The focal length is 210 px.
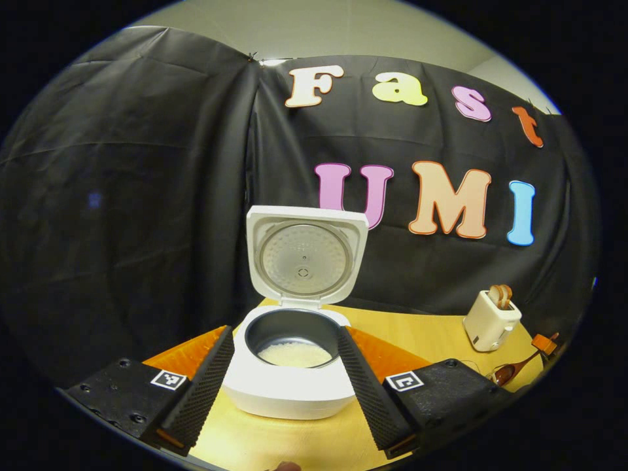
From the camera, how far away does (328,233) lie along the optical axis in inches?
14.81

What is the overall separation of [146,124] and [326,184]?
0.672m

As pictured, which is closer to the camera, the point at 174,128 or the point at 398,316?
the point at 174,128

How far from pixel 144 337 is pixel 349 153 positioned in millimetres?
1047

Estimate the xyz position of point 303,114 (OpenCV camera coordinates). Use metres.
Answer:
(-0.029, -0.586, 0.748)

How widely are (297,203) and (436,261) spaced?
60.2cm

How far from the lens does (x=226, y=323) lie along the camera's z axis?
79.6 centimetres

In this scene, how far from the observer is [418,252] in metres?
0.713

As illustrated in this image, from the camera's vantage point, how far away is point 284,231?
379 millimetres

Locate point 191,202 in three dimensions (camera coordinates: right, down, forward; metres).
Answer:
(-0.398, -0.127, 0.590)

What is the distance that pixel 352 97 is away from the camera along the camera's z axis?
0.660 m

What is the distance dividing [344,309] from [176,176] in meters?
0.759

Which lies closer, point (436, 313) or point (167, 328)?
point (167, 328)

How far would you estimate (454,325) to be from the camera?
0.564 m

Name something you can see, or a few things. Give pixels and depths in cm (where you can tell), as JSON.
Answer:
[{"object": "white rice cooker", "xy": [289, 386]}, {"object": "pale desk", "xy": [426, 333], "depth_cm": 53.8}]

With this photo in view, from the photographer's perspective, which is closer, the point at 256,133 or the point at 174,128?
the point at 174,128

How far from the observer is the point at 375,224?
744mm

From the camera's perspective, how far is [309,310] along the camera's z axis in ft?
1.399
